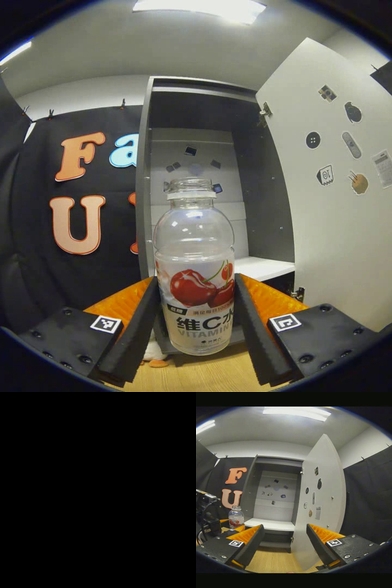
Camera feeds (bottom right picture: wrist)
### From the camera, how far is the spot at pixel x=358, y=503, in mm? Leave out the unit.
840

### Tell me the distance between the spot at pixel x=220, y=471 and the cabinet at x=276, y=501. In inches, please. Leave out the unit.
38.5

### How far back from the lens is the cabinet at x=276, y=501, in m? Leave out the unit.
0.847

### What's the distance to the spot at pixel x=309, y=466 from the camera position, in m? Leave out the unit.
0.461

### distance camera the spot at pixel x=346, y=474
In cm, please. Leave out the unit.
114.7

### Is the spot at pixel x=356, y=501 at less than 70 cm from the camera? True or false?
false

